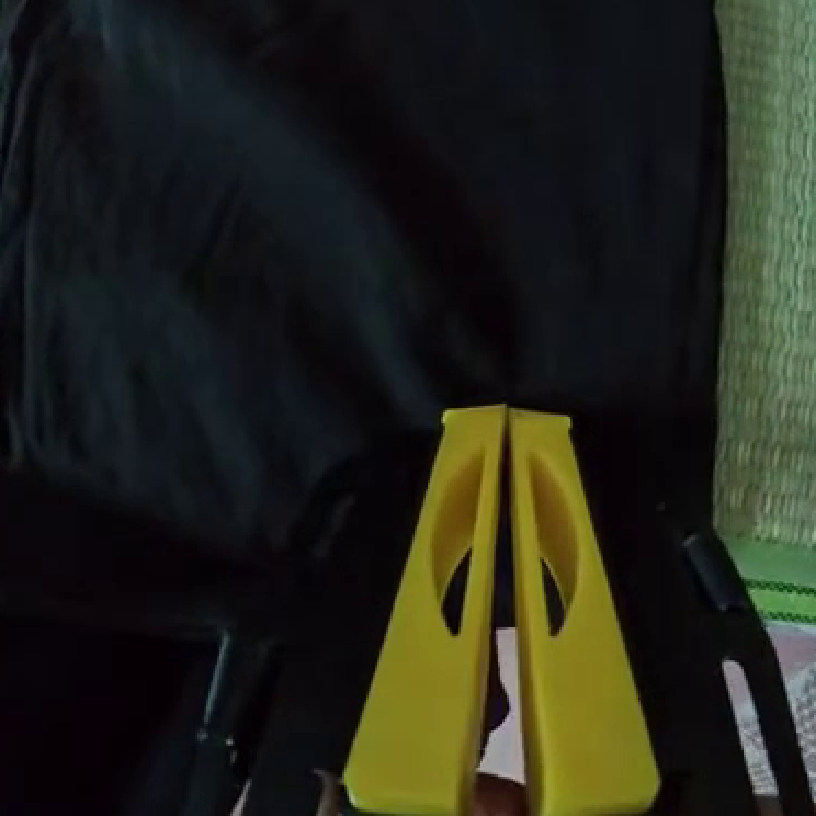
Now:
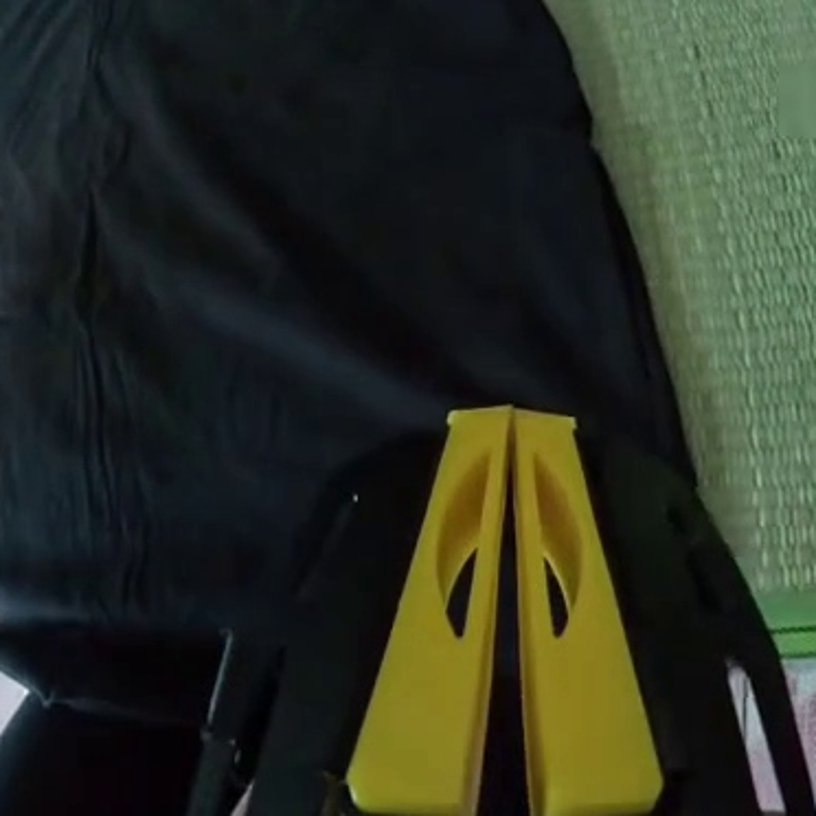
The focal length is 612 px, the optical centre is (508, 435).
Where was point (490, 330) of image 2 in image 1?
[573, 168]
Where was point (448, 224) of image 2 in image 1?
[545, 31]
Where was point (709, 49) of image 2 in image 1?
out of view
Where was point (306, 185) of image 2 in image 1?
out of view
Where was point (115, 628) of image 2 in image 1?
out of view
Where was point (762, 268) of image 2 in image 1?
out of view
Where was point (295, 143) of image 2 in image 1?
out of view
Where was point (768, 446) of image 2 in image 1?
out of view
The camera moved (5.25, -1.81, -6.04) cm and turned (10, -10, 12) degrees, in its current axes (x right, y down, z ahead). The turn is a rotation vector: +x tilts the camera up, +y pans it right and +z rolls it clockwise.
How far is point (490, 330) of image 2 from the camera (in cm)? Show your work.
In image 1: (573, 168)
Lens distortion: too large to triangulate
Depth ≈ 27.8 cm
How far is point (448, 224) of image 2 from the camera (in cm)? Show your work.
In image 1: (545, 31)
Lens distortion: too large to triangulate
Depth ≈ 28.7 cm
